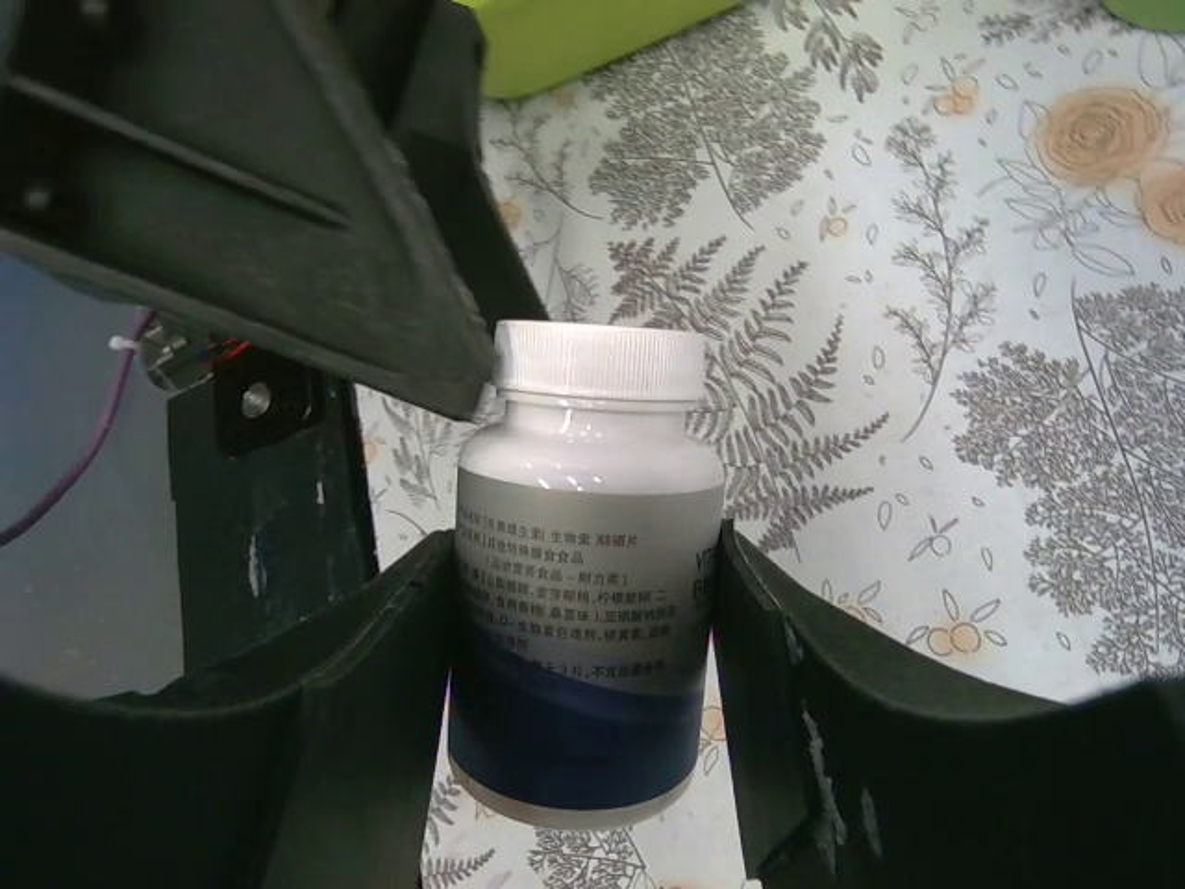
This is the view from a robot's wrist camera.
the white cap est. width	1.1 cm
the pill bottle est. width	4.5 cm
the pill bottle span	8.4 cm
